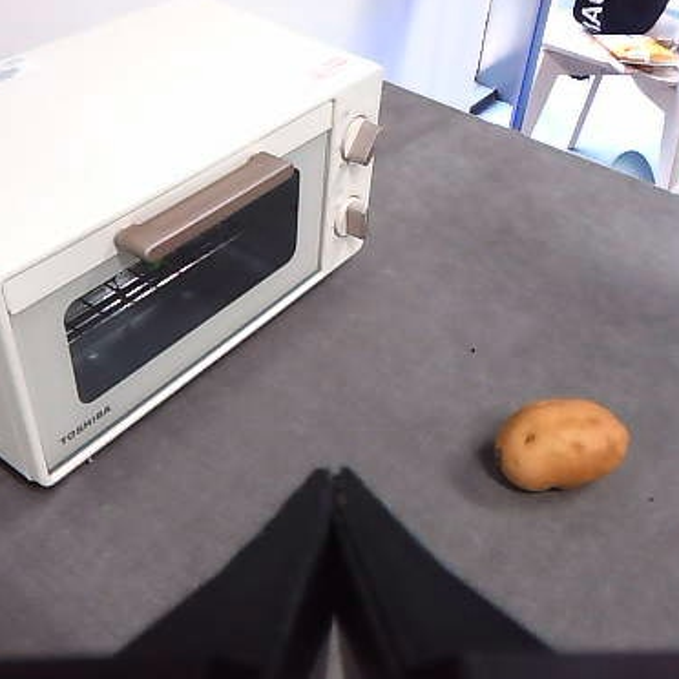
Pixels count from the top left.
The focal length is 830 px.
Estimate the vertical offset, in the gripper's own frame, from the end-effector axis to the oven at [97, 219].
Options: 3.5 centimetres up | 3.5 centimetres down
3.5 centimetres down
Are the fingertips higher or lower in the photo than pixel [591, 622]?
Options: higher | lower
higher
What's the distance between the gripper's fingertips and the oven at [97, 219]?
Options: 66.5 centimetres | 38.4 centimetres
38.4 centimetres
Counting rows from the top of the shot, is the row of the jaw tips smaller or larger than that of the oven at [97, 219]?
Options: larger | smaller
larger
